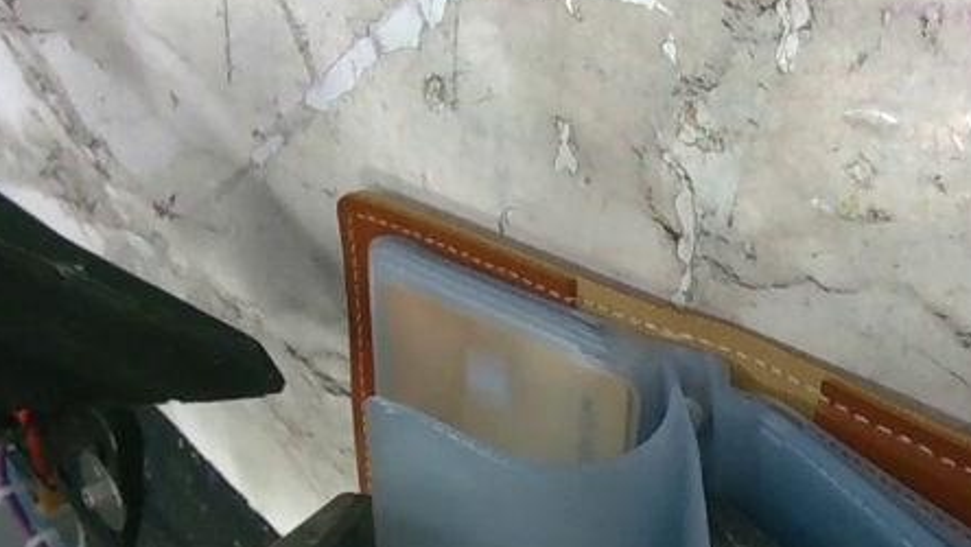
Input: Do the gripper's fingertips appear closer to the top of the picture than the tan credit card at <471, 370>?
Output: No.
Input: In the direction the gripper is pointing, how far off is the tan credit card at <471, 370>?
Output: That'd be 1.1 in.
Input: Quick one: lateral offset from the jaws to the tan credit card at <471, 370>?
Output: 0.4 in to the left, roughly.
